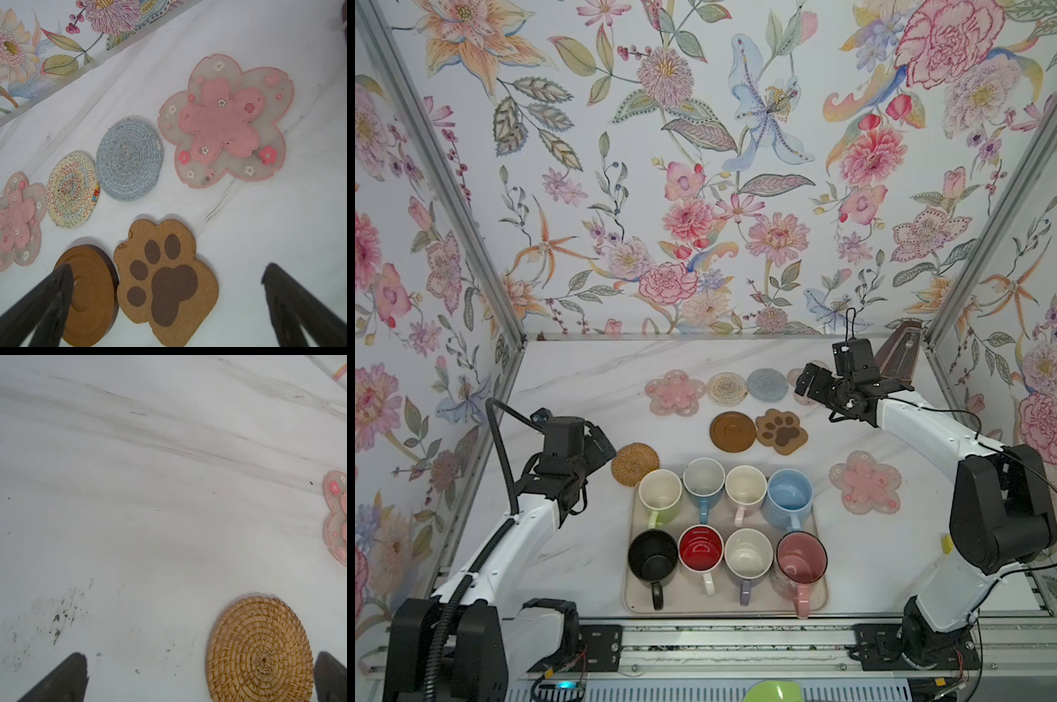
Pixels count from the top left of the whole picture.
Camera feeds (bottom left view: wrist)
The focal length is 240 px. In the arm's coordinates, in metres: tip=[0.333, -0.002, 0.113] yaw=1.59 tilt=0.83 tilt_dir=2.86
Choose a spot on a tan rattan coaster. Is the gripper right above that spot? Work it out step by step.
Tan rattan coaster: pixel (261, 667)
Going straight down, the gripper lands at: (158, 642)
Gap right in the picture ~ 0.092 m
Gap up in the picture ~ -0.022 m
Picture right, in the arm's axes = (cos(yaw), sin(yaw)) = (cos(1.59), sin(1.59)) = (-0.019, 1.000)
Picture up, in the arm's axes = (-sin(yaw), cos(yaw)) = (-1.000, -0.019)
Move = gap right * picture right + gap up * picture up = 0.092 * (-0.019, 1.000) + (-0.022) * (-1.000, -0.019) = (0.020, 0.092) m
New position = tip + move = (0.333, -0.002) + (0.020, 0.092) = (0.353, 0.090) m
Length of the move = sqrt(0.020**2 + 0.092**2) = 0.094 m
Lined up (within 0.02 m)? 0.094 >= 0.02, so no
